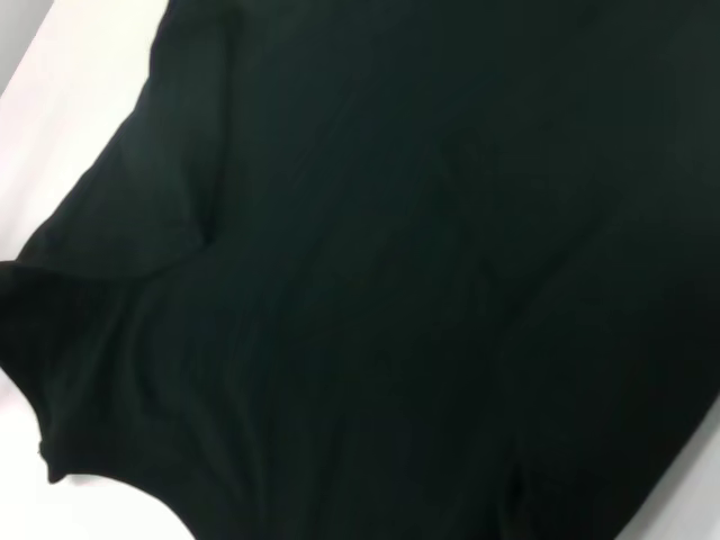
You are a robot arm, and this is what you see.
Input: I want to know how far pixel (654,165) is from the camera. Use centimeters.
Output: Roughly 23.8 cm.
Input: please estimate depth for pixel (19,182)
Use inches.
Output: Roughly 22.5 in.
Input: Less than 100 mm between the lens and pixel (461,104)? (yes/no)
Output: No.
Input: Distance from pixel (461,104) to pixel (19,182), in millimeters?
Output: Roughly 426 mm.
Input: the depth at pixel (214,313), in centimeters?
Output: Roughly 35.4 cm.
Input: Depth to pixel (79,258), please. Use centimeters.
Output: Roughly 44.7 cm.
